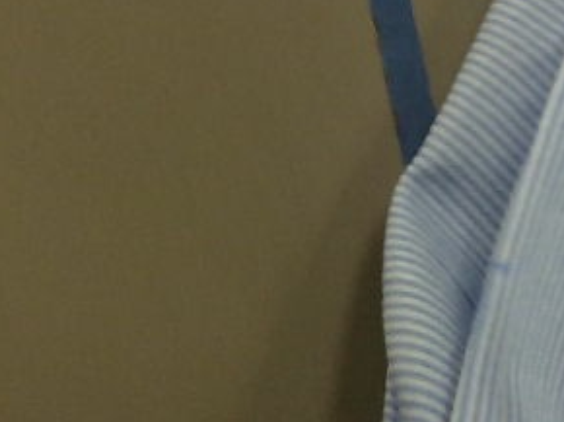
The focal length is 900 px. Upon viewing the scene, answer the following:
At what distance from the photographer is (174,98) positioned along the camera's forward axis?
0.639 ft

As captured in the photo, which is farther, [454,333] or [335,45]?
[335,45]

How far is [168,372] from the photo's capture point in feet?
0.586

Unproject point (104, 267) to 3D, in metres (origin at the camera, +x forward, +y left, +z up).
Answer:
(0.184, 0.035, -0.011)

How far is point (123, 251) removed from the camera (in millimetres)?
185

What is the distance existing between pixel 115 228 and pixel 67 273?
0.013 m

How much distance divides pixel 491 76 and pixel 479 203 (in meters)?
0.030

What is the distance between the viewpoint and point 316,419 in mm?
177

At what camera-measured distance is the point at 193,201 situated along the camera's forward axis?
0.188 meters

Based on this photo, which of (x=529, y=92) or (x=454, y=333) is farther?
(x=529, y=92)

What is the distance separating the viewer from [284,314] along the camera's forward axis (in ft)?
0.599

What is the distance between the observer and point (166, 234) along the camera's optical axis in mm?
186

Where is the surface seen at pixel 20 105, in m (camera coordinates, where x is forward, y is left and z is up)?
(0.192, 0.054, 0.022)

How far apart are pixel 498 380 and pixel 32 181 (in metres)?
0.101

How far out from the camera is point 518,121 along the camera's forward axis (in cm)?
19.4

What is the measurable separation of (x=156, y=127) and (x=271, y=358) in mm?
54

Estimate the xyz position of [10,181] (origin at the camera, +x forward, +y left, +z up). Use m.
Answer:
(0.187, 0.054, 0.006)

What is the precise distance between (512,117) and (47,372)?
0.109m

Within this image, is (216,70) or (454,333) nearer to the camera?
(454,333)

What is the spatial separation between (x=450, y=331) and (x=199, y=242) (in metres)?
0.054

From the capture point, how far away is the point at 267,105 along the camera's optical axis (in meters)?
0.195
